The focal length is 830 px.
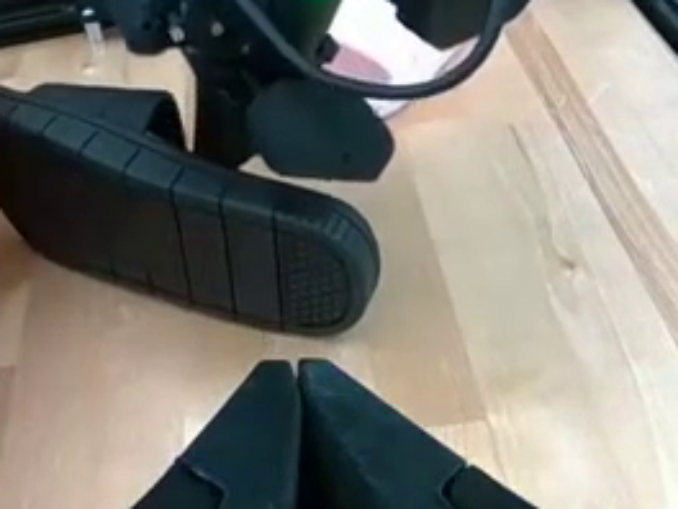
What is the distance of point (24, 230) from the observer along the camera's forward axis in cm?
48.4

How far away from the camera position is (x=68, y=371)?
1.424ft

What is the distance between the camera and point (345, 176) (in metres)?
0.381

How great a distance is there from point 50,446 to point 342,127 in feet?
0.697

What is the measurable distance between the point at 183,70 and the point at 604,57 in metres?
0.304

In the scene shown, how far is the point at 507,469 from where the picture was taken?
37.6 centimetres

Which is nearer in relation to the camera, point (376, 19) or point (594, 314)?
point (594, 314)

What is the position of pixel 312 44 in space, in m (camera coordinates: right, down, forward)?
(-0.014, -0.097, 0.390)

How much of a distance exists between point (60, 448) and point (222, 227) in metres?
0.137

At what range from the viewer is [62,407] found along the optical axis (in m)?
0.417

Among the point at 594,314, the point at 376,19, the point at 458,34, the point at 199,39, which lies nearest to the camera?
the point at 458,34

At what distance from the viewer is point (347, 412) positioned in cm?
8.8

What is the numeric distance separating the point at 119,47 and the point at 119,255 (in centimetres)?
30.1

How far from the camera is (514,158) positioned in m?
0.528

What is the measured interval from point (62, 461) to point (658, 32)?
50.3 centimetres

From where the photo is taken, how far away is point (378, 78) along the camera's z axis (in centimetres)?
56.7

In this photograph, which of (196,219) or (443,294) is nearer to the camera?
(196,219)

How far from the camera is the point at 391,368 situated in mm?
419

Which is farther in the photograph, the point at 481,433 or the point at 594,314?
the point at 594,314

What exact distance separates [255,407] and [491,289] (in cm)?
37.5

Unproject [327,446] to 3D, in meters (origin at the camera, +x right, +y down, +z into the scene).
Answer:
(-0.001, 0.019, 0.084)

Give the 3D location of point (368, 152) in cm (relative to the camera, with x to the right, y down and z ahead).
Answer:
(1.2, -4.5, 38.0)

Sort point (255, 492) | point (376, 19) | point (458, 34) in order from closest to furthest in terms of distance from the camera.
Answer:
point (255, 492) < point (458, 34) < point (376, 19)
